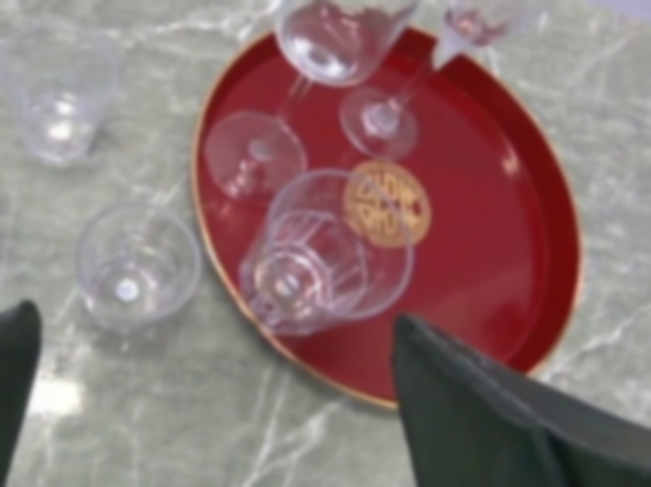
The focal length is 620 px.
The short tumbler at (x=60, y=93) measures 0.070 m across.
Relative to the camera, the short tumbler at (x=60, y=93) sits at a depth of 0.412 m.
